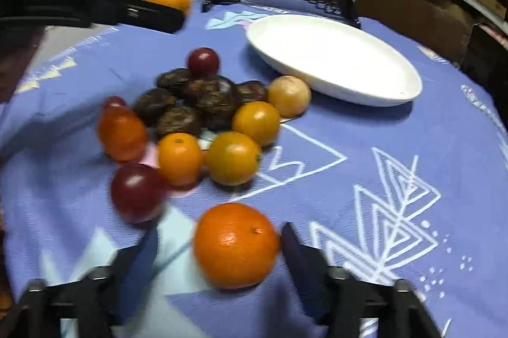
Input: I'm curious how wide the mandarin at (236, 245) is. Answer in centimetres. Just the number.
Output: 4.3
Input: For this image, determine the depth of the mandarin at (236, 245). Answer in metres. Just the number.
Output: 0.102
